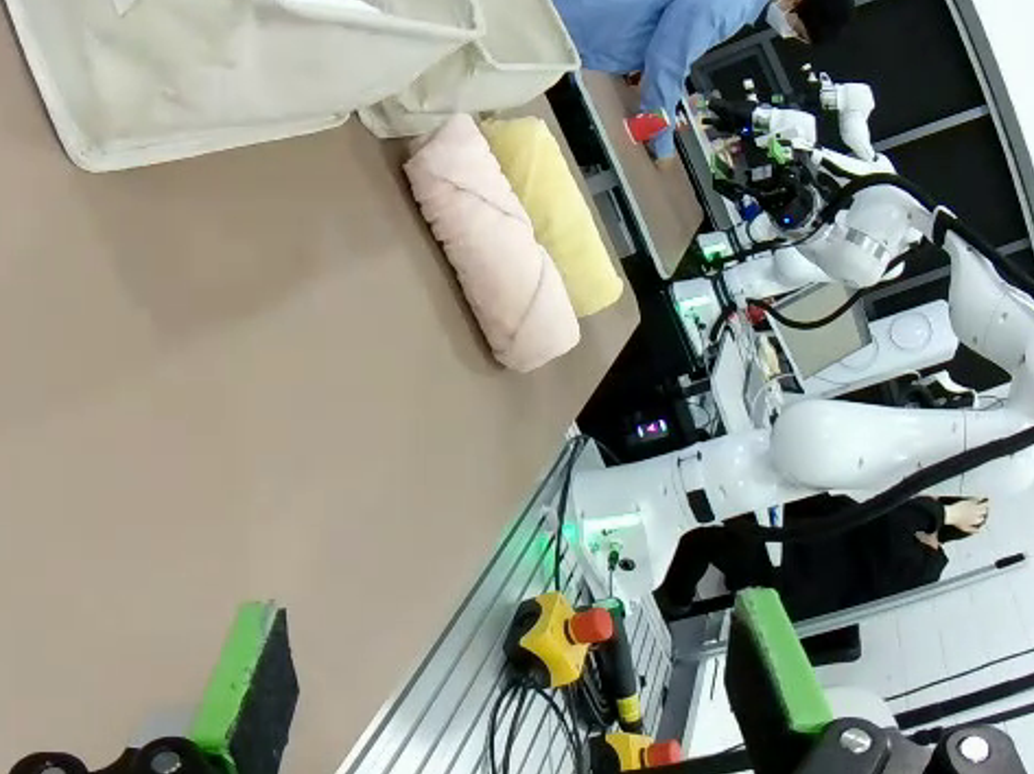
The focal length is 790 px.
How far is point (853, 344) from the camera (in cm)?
303.8
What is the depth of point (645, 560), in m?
1.048
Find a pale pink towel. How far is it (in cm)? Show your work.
Pixel: (512, 285)
Edge pixels: (435, 133), (549, 359)
Apparent size = √((549 - 435)² + (359 - 133)²) = 253 px
Real size ≈ 20.7 cm
Depth = focal length · real size / apparent size = 790 · 20.7 / 253 = 64.6 cm
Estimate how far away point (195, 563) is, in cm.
33.6
